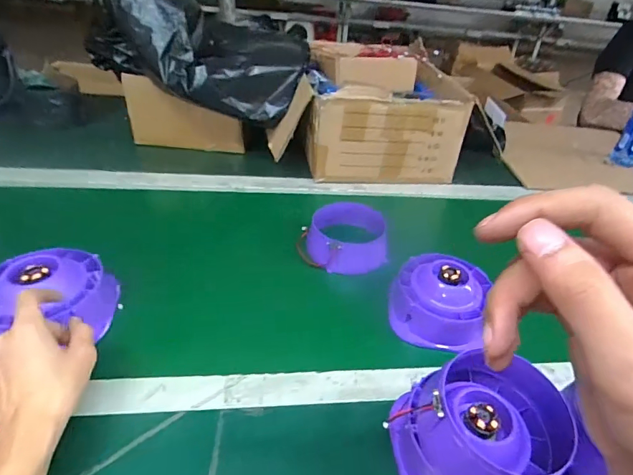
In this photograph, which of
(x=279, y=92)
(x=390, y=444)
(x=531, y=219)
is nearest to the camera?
(x=531, y=219)

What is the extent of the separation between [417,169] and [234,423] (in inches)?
22.55

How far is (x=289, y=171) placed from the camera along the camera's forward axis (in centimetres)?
91.1

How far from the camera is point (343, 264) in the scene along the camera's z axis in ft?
1.997

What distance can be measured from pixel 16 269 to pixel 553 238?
0.536m

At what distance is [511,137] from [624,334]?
108.3cm

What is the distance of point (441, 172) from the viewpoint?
2.707ft

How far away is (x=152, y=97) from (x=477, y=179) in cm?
73.8

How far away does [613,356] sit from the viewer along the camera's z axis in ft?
0.423

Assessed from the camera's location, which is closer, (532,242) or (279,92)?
(532,242)

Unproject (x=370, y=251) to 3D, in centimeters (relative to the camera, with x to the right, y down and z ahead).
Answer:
(8.3, 2.1, 62.9)

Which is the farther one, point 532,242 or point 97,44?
point 97,44

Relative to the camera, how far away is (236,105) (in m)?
0.757

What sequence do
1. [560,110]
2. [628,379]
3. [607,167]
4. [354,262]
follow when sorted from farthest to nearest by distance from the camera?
[560,110]
[607,167]
[354,262]
[628,379]

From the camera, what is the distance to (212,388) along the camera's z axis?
17.60 inches

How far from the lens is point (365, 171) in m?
0.789

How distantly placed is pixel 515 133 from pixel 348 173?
566mm

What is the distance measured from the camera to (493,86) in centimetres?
224.5

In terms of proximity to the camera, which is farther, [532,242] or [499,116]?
[499,116]

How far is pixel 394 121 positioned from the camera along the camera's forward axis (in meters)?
0.735

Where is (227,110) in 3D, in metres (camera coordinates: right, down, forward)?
(-0.152, -0.221, 0.741)

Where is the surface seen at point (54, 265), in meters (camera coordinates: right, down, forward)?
(-0.295, 0.031, 0.500)

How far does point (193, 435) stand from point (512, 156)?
1009 millimetres
